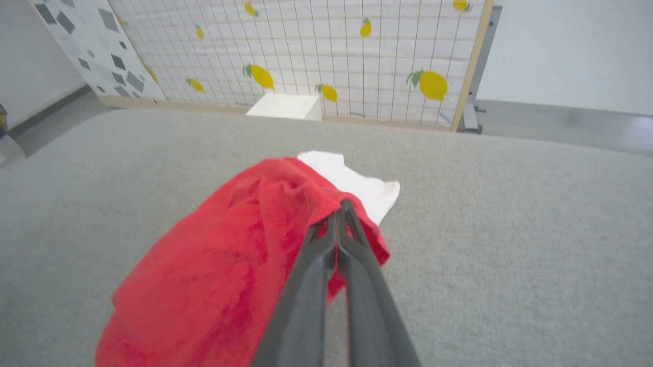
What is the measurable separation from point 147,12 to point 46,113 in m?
1.241

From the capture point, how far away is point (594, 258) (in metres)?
0.194

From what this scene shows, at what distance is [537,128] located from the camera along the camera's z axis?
0.876 m

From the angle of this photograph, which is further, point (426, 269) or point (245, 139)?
point (245, 139)

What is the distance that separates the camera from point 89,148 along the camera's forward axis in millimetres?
403

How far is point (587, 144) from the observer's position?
0.809 m

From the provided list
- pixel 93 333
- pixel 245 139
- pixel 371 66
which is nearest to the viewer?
pixel 93 333

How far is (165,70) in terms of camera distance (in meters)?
1.067

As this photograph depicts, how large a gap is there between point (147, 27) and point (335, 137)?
1059 mm

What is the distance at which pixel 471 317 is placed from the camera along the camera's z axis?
0.569 feet

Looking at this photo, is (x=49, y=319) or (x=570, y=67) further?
(x=570, y=67)

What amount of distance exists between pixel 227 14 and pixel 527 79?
101.0 cm

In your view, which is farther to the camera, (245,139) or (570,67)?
(570,67)

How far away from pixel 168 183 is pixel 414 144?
0.312m

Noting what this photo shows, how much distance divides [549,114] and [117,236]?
1220 mm

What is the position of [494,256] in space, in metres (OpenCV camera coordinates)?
(0.138, 0.061, 0.204)

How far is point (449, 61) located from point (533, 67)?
334 mm

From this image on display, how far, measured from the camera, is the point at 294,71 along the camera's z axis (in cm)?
87.8

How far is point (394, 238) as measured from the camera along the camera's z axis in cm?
22.2

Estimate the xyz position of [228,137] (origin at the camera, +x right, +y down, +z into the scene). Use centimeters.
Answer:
(-14.4, -6.6, 37.2)

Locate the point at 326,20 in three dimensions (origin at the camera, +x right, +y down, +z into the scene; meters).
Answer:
(0.003, -0.471, 0.725)

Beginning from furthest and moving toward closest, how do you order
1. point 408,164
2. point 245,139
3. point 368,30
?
point 368,30, point 245,139, point 408,164

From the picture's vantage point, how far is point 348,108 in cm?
90.9
